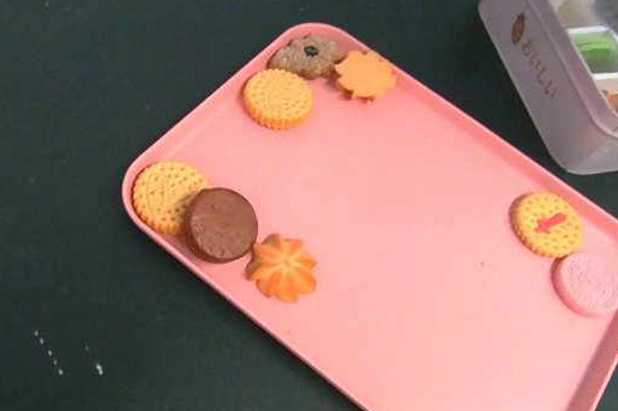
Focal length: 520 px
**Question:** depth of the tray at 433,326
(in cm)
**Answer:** 31.8

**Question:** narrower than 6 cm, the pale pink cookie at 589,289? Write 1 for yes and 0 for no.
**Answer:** 1

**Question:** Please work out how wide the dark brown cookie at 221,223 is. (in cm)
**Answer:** 4.3

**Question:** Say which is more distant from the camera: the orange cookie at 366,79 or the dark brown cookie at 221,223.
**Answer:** orange cookie

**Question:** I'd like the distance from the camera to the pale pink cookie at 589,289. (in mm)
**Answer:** 335

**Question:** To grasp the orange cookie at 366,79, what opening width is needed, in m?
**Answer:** 0.042

